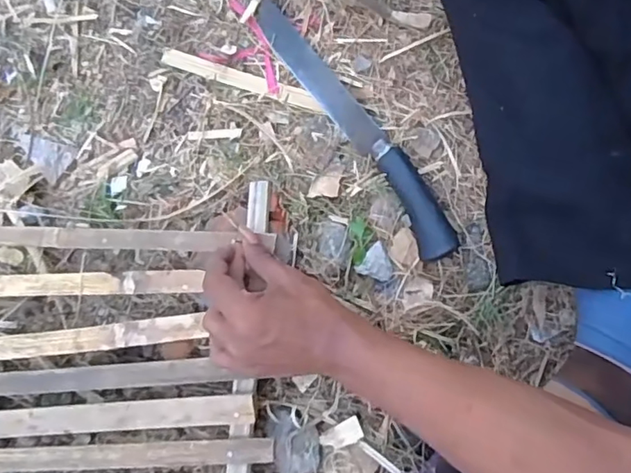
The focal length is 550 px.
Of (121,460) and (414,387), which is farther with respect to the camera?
(121,460)

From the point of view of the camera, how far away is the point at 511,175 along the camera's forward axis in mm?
438

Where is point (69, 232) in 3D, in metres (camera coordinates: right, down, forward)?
(-0.211, -0.007, 0.516)

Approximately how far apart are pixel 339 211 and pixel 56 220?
0.267 m

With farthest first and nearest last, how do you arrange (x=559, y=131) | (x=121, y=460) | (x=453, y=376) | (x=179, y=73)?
(x=179, y=73) > (x=121, y=460) > (x=559, y=131) > (x=453, y=376)

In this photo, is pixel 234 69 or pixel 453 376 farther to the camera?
pixel 234 69

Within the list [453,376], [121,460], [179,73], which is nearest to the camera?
[453,376]

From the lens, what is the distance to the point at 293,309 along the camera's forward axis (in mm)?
416

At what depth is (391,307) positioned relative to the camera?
483mm

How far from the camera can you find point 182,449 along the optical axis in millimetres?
473

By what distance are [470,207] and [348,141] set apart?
0.126 m

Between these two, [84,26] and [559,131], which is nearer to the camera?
[559,131]

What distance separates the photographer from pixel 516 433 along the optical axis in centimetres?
31.6

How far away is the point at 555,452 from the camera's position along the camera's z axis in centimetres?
29.8

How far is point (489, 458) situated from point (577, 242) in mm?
180

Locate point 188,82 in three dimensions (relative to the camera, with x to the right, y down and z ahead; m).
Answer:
(-0.120, -0.150, 0.531)

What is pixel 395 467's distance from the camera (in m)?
0.472

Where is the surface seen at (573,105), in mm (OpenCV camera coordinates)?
(197, -100, 386)

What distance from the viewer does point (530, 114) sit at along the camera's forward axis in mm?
410

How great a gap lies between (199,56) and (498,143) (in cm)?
29.7

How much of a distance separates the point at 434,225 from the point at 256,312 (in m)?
0.163

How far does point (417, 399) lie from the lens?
36.5 centimetres

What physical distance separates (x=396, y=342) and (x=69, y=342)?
27.8 cm
